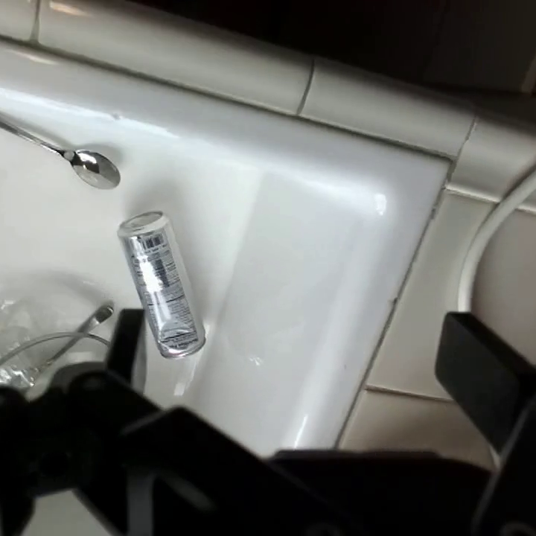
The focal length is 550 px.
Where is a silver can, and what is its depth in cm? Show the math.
Pixel: (152, 255)
Edges: (140, 215), (187, 355)
Size in the image = √((187 − 140)² + (355 − 215)²) = 148 px
Real size ≈ 15.0 cm
Depth = focal length × real size ÷ size in the image = 550 × 15.0 ÷ 148 = 55.7 cm
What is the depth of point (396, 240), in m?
0.354
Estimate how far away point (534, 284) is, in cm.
39.1
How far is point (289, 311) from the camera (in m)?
0.440
